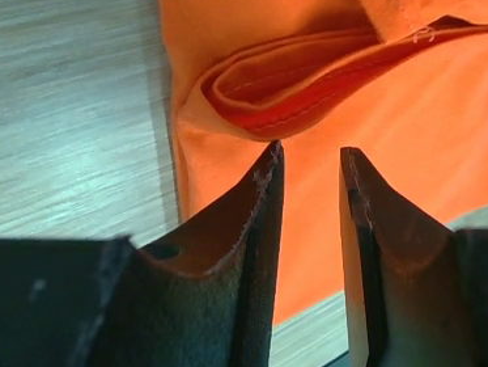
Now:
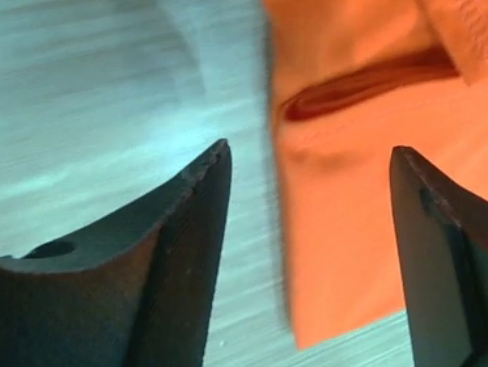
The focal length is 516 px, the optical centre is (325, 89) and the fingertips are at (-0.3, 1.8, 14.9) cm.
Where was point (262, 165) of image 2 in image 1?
[156, 150]
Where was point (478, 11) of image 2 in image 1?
out of view
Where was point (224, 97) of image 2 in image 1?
[110, 63]
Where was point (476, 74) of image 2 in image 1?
[392, 28]
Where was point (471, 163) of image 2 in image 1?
[386, 138]
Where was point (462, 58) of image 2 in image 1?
[376, 9]
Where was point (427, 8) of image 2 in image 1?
out of view
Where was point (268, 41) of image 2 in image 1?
out of view
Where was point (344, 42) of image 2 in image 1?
out of view
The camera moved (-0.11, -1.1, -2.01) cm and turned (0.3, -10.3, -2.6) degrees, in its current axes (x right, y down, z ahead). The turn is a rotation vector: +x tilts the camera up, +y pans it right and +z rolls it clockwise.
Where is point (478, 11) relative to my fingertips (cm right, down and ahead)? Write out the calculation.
Same point in image 1: out of view, so can't triangulate
Estimated depth ≈ 16.1 cm
Right of the camera = (x - centre x) · depth / focal length = (478 - 325) · 16.1 / 516 = 4.8 cm
Down from the camera = (y - centre y) · depth / focal length = (11 - 89) · 16.1 / 516 = -2.4 cm
Offset = (right, down, depth) - fingertips = (4.8, -2.4, 16.1) - (-0.3, 1.8, 14.9) = (5.1, -4.2, 1.2) cm
Would closing now pinch that exact spot? no
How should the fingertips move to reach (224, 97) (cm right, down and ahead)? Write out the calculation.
Same point in image 1: (110, 63)
Lens distortion: small
Without the rotation = (110, 63) rotated by (-0.3, 10.3, 2.6) degrees = (214, 60)
Parallax in y = 60 - 97 = -37 px
Pixels from centre = 60 - 89 = -29 px
Depth = (focal length · move down - pixels from centre · move ahead) / parallax = (516 · (-1.1) - (-29) · (-2.01)) / (-37) = (-567.6 - 58.29) / (-37) = -625.89 / (-37) = 16.9 cm
Right of the camera = (x - centre x) · depth / focal length = (224 - 325) · 16.9 / 516 = -3.3 cm
Down from the camera = (y - centre y) · depth / focal length = (97 - 89) · 16.9 / 516 = 0.3 cm
Offset = (right, down, depth) - fingertips = (-3.3, 0.3, 16.9) - (-0.3, 1.8, 14.9) = (-3.0, -1.5, 2.0) cm
Would closing now pinch that exact spot? no
